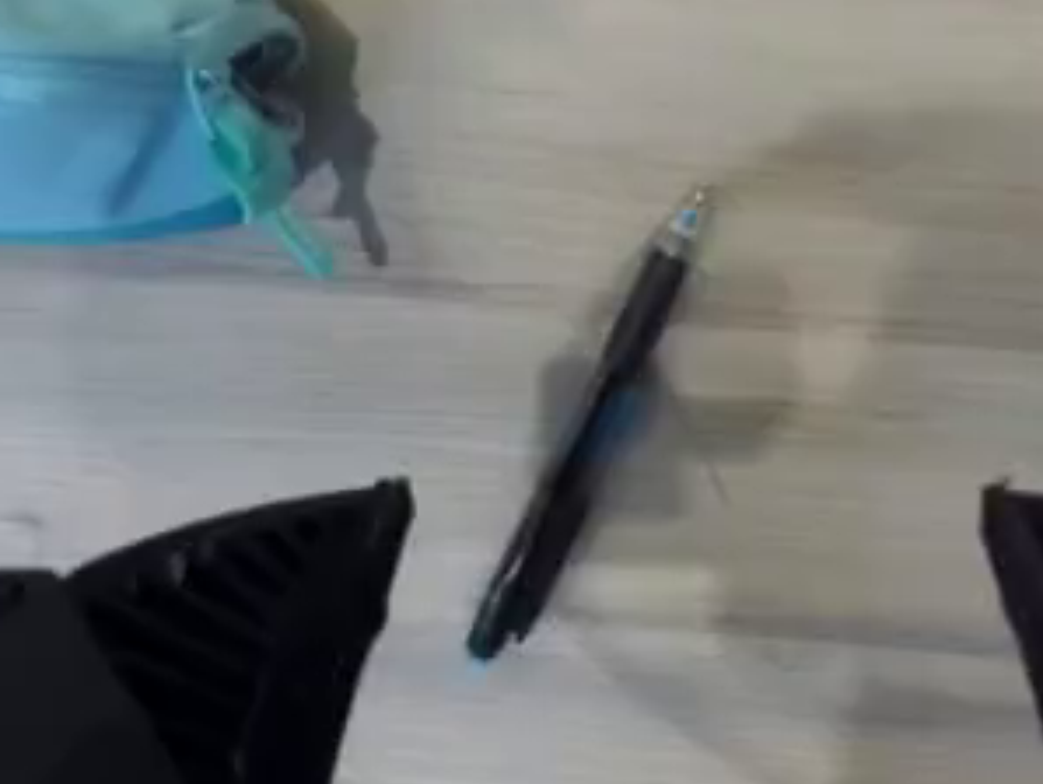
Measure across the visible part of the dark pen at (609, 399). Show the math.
Physical span ≈ 14.8 cm
Edges: (487, 660), (708, 191)
Span in the image = sqrt((708 - 487)^2 + (660 - 191)^2) = 518 px
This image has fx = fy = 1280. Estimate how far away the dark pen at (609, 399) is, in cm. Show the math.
Depth = focal length * physical span / span in the image = 1280 * 14.8 / 518 = 36.6 cm
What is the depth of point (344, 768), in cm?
38.4
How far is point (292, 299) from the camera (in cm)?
36.6
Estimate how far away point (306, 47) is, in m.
0.357
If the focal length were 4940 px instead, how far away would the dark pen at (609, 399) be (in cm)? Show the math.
Depth = focal length * physical span / span in the image = 4940 * 14.8 / 518 = 141.1 cm
